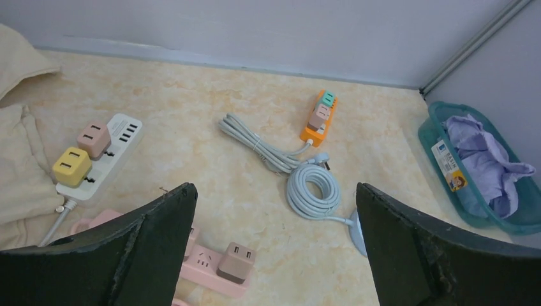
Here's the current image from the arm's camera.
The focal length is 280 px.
what is distance of the spot at (251, 72) to the camera
I need it in cm.
67.8 centimetres

Checking: how far is the white strip seen at (113, 162) from my camera right now (cm)?
42.0 centimetres

What is the depth value of the spot at (89, 194) (cm)?
38.5 centimetres

Seen from the camera, which is farther off, the spot at (251, 288) or the spot at (476, 150)?
the spot at (476, 150)

The spot at (7, 174) or the spot at (456, 187): which one is nearer the camera?
the spot at (7, 174)

What's the distance from my viewpoint to the spot at (516, 17) (cm)?
73.1 centimetres

